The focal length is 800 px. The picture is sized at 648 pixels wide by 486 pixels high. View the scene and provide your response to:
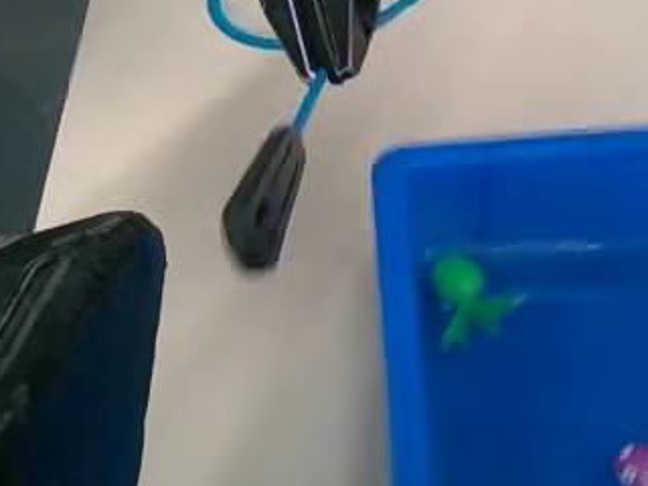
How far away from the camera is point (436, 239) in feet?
0.979

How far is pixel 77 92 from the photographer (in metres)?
0.470

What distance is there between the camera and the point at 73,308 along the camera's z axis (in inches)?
2.82

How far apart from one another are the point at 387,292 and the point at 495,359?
74mm

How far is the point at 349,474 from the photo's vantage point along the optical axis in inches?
11.44

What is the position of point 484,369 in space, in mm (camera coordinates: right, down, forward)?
(61, 47, 299)

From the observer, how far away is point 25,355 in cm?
6.5

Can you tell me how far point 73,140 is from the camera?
0.440 meters

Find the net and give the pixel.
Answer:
[266,199]

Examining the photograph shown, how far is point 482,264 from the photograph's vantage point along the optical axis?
0.306 meters

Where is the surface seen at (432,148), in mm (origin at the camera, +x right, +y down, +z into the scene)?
(39, -34, 281)

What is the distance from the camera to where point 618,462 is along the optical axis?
263 millimetres
